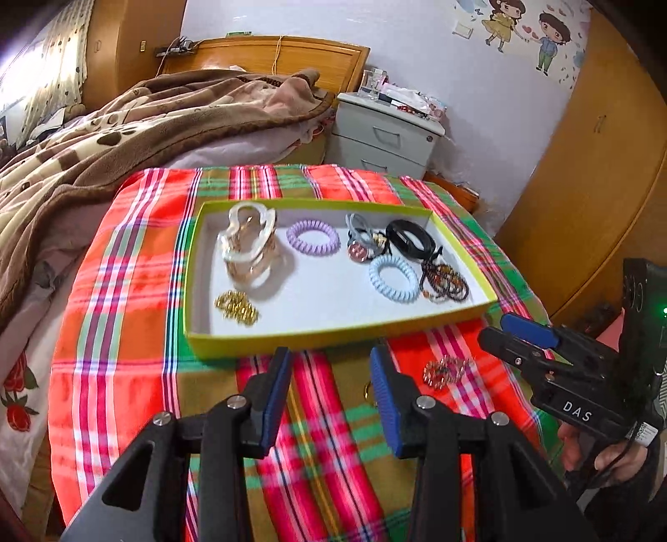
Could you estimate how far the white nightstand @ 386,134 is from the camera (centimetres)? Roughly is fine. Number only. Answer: 79
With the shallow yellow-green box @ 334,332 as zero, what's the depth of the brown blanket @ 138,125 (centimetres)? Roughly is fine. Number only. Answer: 33
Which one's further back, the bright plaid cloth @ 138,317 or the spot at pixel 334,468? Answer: bright plaid cloth @ 138,317
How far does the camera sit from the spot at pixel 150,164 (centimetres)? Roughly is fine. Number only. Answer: 35
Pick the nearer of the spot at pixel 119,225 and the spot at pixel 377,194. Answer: spot at pixel 119,225
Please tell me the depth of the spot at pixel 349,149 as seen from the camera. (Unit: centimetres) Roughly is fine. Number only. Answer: 87
